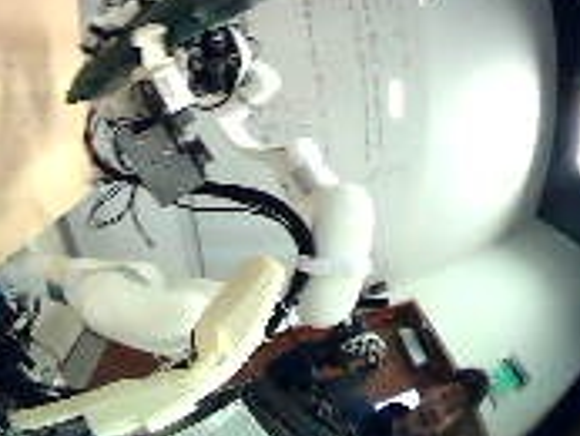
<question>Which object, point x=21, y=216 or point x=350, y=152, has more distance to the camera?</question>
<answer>point x=350, y=152</answer>
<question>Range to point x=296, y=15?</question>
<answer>32.3 in</answer>
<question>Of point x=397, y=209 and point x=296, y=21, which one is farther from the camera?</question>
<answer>point x=397, y=209</answer>
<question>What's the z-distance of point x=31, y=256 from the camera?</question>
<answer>14.2 in</answer>
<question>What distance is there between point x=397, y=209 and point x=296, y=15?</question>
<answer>42.6 in</answer>
